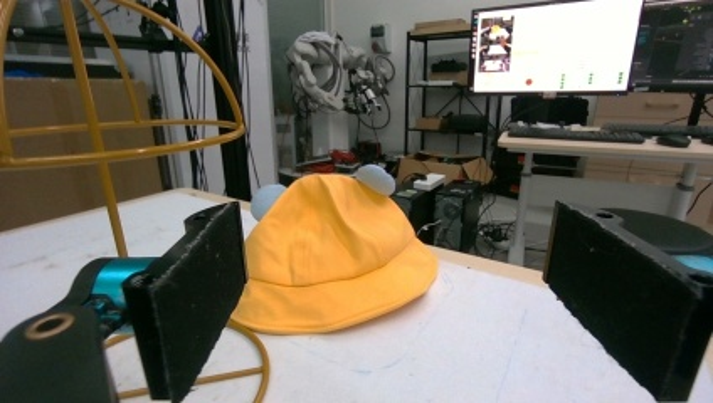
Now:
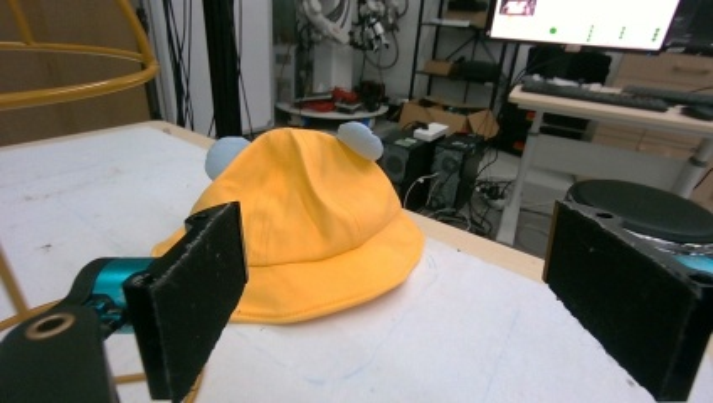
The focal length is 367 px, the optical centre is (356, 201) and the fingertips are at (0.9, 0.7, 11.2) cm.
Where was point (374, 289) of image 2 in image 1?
[401, 298]
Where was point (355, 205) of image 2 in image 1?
[378, 232]
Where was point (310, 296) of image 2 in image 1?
[348, 307]
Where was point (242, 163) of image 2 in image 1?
[282, 205]
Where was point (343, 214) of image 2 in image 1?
[370, 238]
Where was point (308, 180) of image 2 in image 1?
[338, 213]
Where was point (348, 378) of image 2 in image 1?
[390, 367]
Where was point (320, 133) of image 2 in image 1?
[342, 176]
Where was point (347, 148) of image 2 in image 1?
[365, 187]
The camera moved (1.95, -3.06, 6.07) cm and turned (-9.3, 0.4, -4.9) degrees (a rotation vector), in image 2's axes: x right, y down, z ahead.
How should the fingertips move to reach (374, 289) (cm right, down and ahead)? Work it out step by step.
Same point in image 1: (401, 298)
Lens distortion: small
Without the rotation = (401, 298) rotated by (9.3, -0.4, 4.9) degrees = (391, 240)
Disparity in y = 240 − 289 = -49 px
Pixels from centre = 240 − 201 = 39 px
Depth = (focal length × move down − pixels from centre × move ahead) / disparity = (367 × (-3.06) − 39 × 6.07) / (-49) = (-1123.02 − 236.73) / (-49) = -1359.75 / (-49) = 27.8 cm
Right of the camera = (x − centre x) × depth / focal length = (374 − 356) × 27.8 / 367 = 1.4 cm
Down from the camera = (y − centre y) × depth / focal length = (289 − 201) × 27.8 / 367 = 6.7 cm
Offset = (right, down, depth) − fingertips = (1.4, 6.7, 27.8) − (0.9, 0.7, 11.2) = (0.5, 6.0, 16.6) cm
Between the fingers? no
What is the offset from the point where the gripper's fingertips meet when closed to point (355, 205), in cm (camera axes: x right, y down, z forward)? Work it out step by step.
Same point in image 1: (378, 232)
Lens distortion: small
Without the rotation = (378, 232) rotated by (9.3, -0.4, 4.9) degrees = (375, 174)
Disparity in y = 174 − 205 = -31 px
Pixels from centre = 174 − 201 = -27 px
Depth = (focal length × move down − pixels from centre × move ahead) / disparity = (367 × (-3.06) − (-27) × 6.07) / (-31) = (-1123.02 − (-163.89)) / (-31) = -959.13 / (-31) = 30.9 cm
Right of the camera = (x − centre x) × depth / focal length = (355 − 356) × 30.9 / 367 = -0.1 cm
Down from the camera = (y − centre y) × depth / focal length = (205 − 201) × 30.9 / 367 = 0.3 cm
Offset = (right, down, depth) − fingertips = (-0.1, 0.3, 30.9) − (0.9, 0.7, 11.2) = (-1.0, -0.4, 19.7) cm
Between the fingers? no
